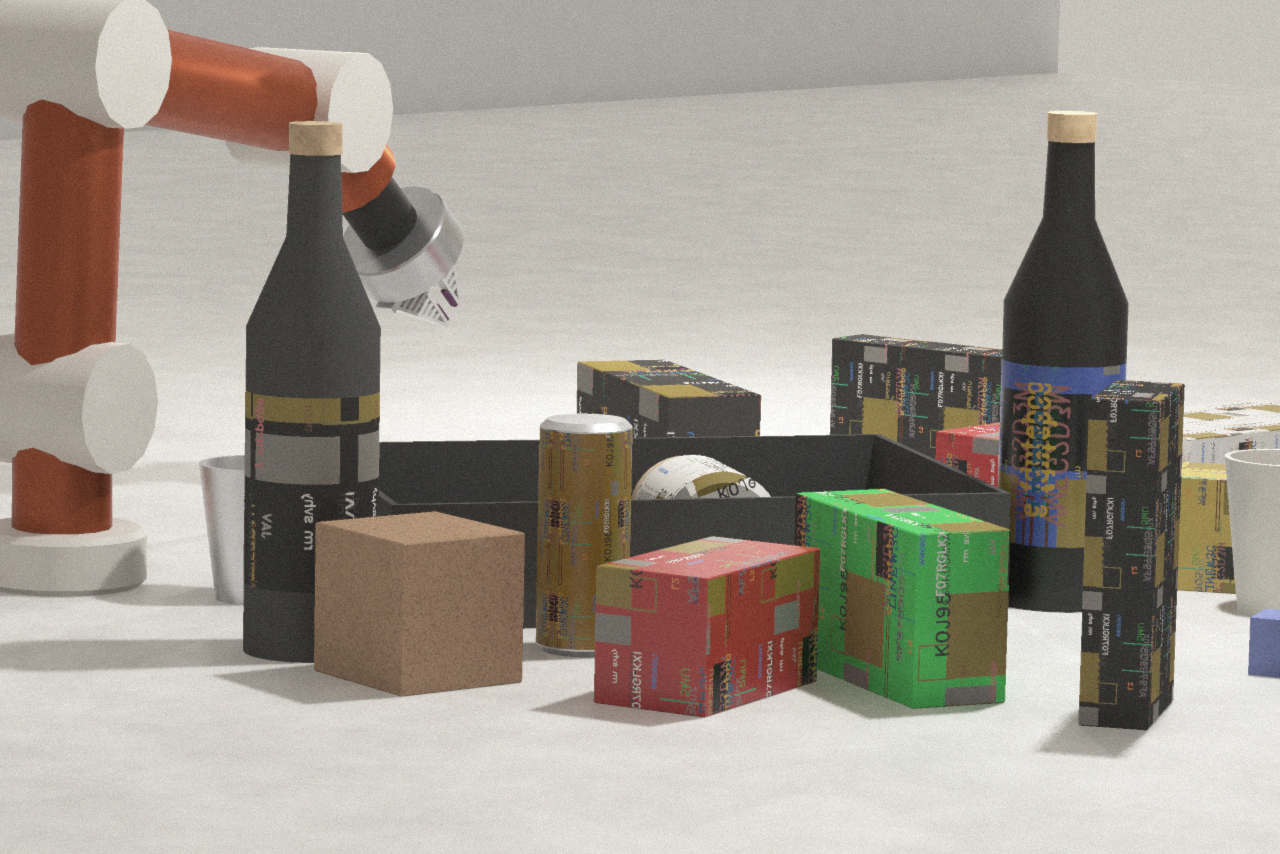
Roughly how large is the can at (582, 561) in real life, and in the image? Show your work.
True span ≈ 13.8 cm
Edges: (581, 656), (586, 414)
Apparent span = √((586 - 581)² + (656 - 414)²) = 242 px
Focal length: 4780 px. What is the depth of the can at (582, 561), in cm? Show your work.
Distance = focal length · true span / apparent span = 4780 · 13.8 / 242 = 272.6 cm
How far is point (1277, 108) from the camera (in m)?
7.503
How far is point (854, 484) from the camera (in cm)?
312.1
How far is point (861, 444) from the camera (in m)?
3.118
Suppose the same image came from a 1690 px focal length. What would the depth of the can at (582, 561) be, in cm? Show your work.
Distance = focal length · true span / apparent span = 1690 · 13.8 / 242 = 96.4 cm
